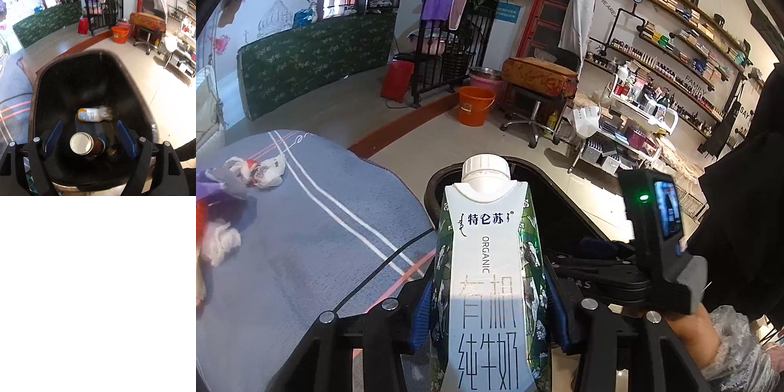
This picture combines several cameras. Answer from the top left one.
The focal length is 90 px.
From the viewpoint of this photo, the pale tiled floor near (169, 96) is 80.2 centimetres away.
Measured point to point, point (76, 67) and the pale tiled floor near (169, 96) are 101.7 centimetres apart.
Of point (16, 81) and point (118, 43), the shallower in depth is point (16, 81).
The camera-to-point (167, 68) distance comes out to 103.1 centimetres.
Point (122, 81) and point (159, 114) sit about 76.9 centimetres from each other.
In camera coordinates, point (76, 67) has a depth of 26.2 centimetres.
